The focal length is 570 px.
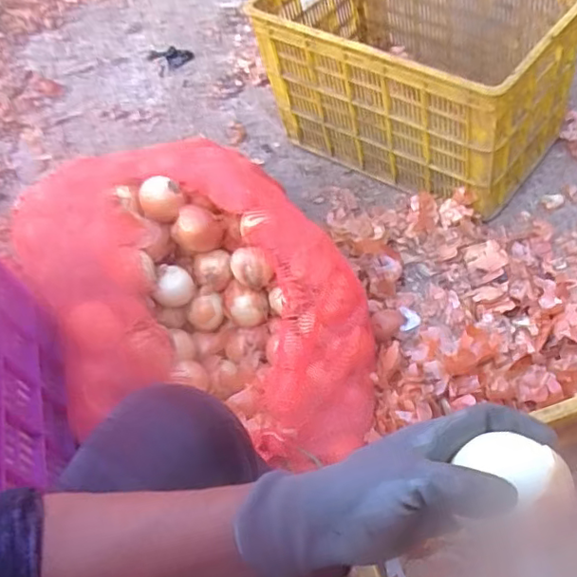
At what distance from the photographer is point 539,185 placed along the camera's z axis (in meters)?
1.113

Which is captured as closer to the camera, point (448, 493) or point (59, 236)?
point (448, 493)

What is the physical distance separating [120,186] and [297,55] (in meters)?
0.414

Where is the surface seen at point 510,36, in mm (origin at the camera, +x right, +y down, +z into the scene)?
(448, -492, 1177)

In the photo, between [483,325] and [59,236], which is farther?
[59,236]

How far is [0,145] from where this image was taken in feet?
4.975

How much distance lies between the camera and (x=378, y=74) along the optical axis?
1.024 meters

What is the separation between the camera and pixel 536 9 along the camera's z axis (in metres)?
1.106

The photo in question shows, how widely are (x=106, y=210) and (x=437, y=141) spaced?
53.9cm

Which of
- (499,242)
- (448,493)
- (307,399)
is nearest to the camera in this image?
(448,493)

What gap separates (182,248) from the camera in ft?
3.125

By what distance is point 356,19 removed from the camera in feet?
4.483

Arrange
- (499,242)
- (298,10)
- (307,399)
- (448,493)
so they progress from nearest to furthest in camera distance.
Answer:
1. (448,493)
2. (307,399)
3. (499,242)
4. (298,10)

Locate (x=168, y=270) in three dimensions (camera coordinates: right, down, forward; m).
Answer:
(-0.168, -0.018, 0.941)

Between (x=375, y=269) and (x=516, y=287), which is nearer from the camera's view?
(x=516, y=287)

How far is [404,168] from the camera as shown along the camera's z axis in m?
1.158

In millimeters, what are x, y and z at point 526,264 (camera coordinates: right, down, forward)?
(422, -46, 978)

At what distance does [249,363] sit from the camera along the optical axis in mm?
929

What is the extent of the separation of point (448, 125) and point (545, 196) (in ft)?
0.846

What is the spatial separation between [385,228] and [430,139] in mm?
181

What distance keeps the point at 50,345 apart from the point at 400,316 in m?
0.548

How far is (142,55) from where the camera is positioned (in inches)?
64.31

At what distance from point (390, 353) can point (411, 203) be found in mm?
352
